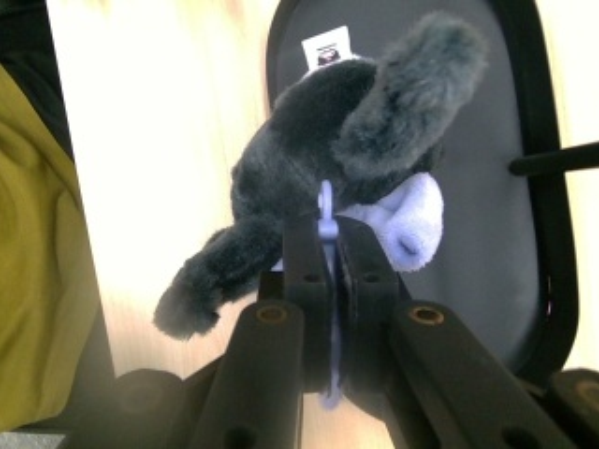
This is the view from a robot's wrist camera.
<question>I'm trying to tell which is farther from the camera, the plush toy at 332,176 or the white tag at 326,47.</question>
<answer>The white tag.</answer>
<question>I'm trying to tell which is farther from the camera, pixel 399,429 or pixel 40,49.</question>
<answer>Pixel 40,49.</answer>
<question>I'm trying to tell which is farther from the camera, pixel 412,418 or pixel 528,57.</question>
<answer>Pixel 528,57.</answer>
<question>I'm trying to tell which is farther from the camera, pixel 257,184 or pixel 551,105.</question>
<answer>Pixel 551,105.</answer>
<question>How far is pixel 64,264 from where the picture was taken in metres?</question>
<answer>0.341 m.</answer>
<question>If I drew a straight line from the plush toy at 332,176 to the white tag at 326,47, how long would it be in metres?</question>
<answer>0.176 m.</answer>
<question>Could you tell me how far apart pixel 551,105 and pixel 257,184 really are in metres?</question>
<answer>0.187 m.</answer>
